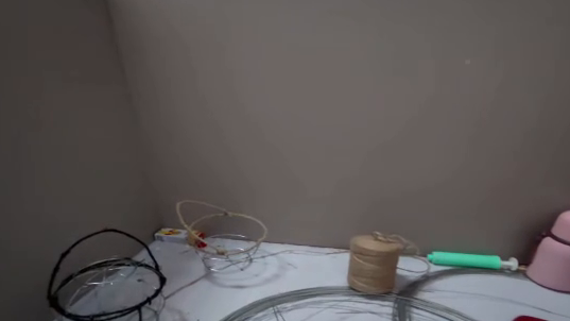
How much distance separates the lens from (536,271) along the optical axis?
1.831ft

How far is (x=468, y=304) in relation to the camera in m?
0.487

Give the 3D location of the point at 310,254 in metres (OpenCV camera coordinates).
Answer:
(0.050, 0.247, 0.640)

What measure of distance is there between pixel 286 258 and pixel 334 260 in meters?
0.092

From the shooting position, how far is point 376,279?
49.6 cm

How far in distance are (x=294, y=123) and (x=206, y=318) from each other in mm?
716

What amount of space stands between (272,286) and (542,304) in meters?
0.420

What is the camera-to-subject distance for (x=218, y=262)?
603 mm

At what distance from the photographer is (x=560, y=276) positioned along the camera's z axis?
53.7 cm

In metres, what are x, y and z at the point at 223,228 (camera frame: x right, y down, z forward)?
(-0.148, 0.217, 0.774)

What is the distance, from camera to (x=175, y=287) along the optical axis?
0.528m

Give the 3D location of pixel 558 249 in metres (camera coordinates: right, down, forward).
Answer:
(0.434, 0.191, 0.532)

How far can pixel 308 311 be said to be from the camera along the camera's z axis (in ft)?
1.517

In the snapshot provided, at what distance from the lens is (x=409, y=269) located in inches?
22.66

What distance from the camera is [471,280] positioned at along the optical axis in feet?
1.836
